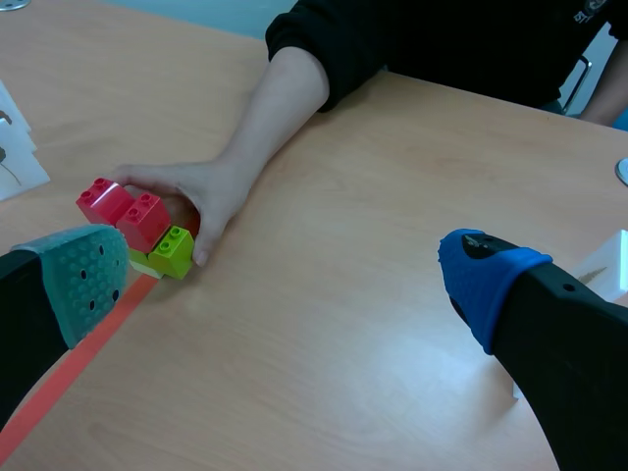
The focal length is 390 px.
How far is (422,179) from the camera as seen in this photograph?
477mm

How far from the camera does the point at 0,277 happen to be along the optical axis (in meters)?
0.076

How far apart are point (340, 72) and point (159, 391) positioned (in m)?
0.418

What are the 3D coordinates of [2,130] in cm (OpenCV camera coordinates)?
(-35.4, -11.5, 42.2)

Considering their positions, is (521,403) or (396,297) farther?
(396,297)

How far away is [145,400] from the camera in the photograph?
0.309m

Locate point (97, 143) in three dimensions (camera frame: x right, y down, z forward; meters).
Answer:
(-0.295, -0.120, 0.505)

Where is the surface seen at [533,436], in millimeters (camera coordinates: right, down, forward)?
(169, 160, 299)

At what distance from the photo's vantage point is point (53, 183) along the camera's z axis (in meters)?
0.459

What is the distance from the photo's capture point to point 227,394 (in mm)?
313

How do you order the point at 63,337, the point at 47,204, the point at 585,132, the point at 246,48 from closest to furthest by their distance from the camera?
the point at 63,337 → the point at 47,204 → the point at 585,132 → the point at 246,48

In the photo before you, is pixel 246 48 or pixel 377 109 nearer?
pixel 377 109

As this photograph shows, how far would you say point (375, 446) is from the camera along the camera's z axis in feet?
0.960

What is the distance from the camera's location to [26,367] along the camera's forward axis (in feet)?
0.278

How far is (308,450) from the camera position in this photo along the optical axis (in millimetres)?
290

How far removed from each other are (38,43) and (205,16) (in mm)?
456

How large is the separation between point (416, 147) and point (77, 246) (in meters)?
0.476

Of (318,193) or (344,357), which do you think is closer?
(344,357)

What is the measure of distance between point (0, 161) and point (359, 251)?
1.352 ft

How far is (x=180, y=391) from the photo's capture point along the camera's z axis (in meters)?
0.314

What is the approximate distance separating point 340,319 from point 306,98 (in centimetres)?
27.6

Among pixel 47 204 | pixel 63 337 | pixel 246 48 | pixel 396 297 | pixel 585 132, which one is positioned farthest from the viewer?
pixel 246 48

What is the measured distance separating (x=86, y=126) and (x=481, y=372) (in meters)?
0.572
